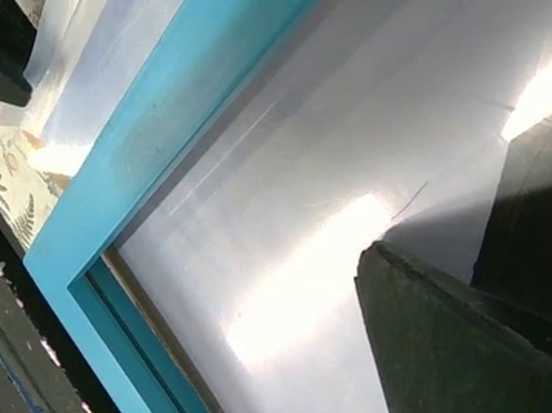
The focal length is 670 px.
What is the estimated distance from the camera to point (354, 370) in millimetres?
173

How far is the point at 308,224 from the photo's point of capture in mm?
163

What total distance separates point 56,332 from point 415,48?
0.240 meters

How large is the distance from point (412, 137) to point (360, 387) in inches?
2.79

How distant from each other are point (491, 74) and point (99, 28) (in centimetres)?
11.0

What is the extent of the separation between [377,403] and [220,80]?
8.9cm

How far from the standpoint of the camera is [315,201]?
0.158m

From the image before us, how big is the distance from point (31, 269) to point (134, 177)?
0.078m

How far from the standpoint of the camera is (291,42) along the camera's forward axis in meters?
0.143

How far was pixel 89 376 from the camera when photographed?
305 mm

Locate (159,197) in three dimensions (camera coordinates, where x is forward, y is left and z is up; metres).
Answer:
(0.195, 0.035, 0.003)

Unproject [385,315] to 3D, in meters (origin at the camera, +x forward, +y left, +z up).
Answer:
(0.139, -0.021, -0.022)

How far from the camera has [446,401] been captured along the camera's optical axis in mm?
110

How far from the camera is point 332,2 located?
0.133 m

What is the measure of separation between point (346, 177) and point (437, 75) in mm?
32

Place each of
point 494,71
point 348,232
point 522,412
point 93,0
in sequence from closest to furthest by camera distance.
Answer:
point 522,412 < point 494,71 < point 348,232 < point 93,0

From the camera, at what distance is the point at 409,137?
0.136 m

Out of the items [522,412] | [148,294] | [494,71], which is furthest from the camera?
[148,294]

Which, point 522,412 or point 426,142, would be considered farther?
point 426,142

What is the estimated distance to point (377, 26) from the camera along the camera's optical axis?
12.9 centimetres

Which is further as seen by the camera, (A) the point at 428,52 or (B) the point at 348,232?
(B) the point at 348,232

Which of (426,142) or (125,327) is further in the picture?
(125,327)

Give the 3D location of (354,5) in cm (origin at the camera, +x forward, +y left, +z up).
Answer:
(13.0, -1.5, 3.9)
